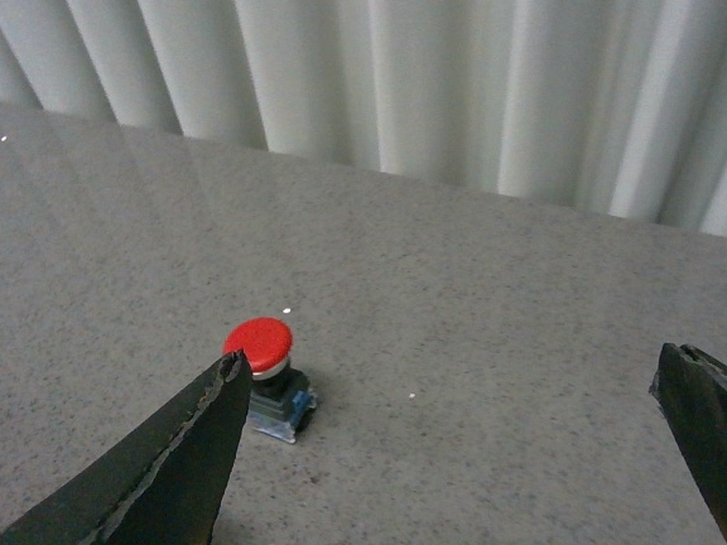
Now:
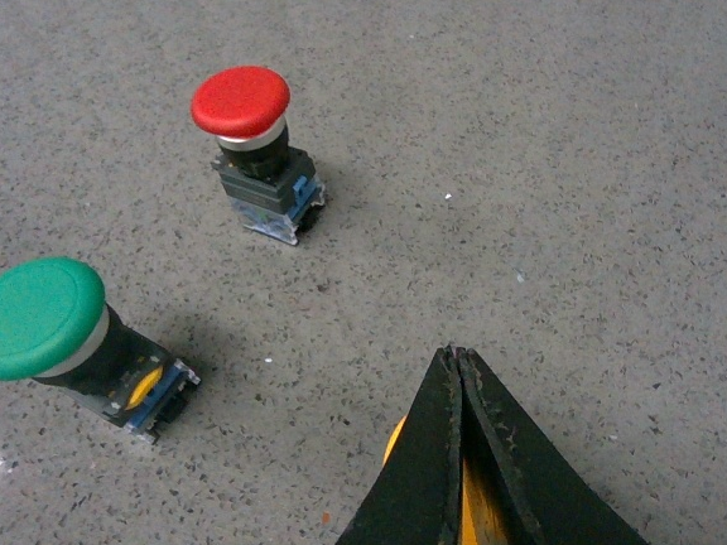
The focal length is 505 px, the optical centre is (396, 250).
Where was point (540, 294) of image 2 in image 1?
[484, 477]
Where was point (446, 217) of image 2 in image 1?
[410, 414]
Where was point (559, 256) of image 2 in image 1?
[498, 443]
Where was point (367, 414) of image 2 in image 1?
out of view
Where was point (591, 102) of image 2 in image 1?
[520, 310]
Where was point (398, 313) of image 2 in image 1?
[374, 499]
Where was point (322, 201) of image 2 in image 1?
[314, 404]
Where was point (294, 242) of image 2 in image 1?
[293, 441]
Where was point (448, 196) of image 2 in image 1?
[412, 395]
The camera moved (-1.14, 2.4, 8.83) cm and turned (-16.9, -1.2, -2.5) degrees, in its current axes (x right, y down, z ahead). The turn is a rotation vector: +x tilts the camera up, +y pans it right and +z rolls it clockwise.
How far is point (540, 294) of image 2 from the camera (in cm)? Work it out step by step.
Same point in image 1: (484, 477)
Lens distortion: small
With the camera's turn undone = (484, 477) rotated by (16.9, 1.2, 2.5) degrees = (481, 319)
Disparity in x = 481 − 540 = -59 px
Pixels from centre = 481 − 396 = 85 px
Depth = (focal length × move right − pixels from centre × move ahead) ÷ disparity = (505 × (-1.14) − 85 × 8.83) ÷ (-59) = (-575.7 − 750.55) ÷ (-59) = -1326.25 ÷ (-59) = 22.5 cm
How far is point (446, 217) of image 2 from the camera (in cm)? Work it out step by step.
Same point in image 1: (410, 414)
Lens distortion: small
With the camera's turn undone = (410, 414) rotated by (16.9, 1.2, 2.5) degrees = (416, 260)
Disparity in y = 260 − 217 = 43 px
Pixels from centre = 260 − 250 = 10 px
Depth = (focal length × move down − pixels from centre × move ahead) ÷ disparity = (505 × 2.4 − 10 × 8.83) ÷ 43 = (1212 − 88.3) ÷ 43 = 1123.7 ÷ 43 = 26.1 cm
